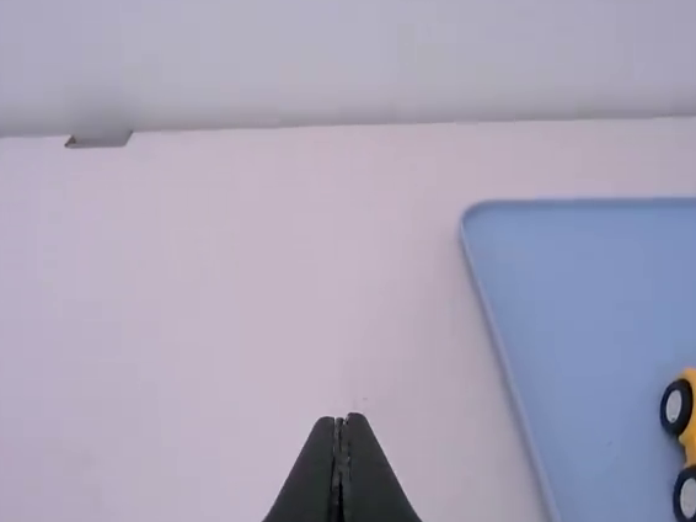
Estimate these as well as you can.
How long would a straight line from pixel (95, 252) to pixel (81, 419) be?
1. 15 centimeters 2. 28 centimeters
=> 1
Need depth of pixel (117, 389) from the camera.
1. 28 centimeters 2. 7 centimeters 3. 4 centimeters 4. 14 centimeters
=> 1
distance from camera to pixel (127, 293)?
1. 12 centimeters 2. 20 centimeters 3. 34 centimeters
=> 3
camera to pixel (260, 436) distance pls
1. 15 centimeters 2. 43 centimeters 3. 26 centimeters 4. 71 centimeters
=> 3
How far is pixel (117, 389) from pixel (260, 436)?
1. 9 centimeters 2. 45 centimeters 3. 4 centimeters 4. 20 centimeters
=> 1
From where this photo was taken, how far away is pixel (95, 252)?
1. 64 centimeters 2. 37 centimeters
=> 2
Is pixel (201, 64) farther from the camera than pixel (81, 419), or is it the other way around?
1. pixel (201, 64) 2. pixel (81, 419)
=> 1
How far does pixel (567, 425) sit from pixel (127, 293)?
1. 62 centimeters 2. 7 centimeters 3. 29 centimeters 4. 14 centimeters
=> 3
